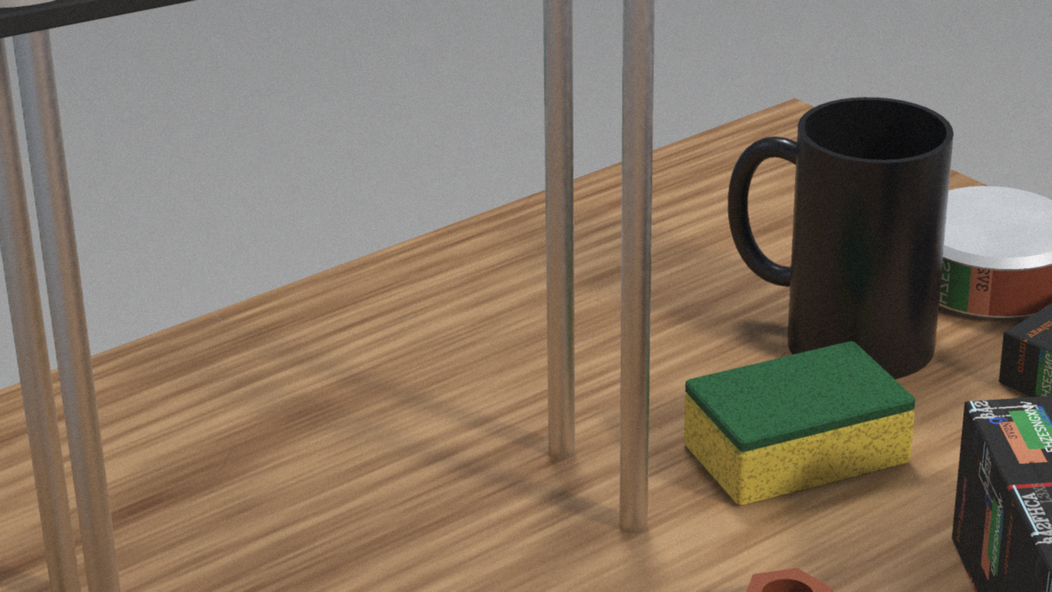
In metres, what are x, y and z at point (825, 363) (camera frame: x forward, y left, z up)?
(1.003, -0.133, -0.030)

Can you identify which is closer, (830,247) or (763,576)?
(763,576)

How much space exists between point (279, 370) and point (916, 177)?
0.311 metres

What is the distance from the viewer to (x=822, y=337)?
1051mm

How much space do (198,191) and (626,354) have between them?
2.369 meters

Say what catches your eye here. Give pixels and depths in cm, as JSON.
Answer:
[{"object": "mug", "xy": [859, 228], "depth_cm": 101.6}]

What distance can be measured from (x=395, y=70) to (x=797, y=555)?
2.702 metres

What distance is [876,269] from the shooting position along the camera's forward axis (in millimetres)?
1024

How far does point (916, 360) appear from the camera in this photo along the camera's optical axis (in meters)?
1.057

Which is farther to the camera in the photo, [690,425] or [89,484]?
[690,425]

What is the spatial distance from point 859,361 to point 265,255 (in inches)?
82.79

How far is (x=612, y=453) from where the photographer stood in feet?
3.295

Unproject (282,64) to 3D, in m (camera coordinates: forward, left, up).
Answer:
(3.605, 0.390, 0.369)

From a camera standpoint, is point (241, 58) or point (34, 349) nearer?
point (34, 349)

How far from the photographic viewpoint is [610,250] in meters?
1.171

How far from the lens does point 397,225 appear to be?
10.226 feet

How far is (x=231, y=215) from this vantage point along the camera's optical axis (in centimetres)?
315.0

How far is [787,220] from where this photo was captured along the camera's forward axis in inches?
47.13
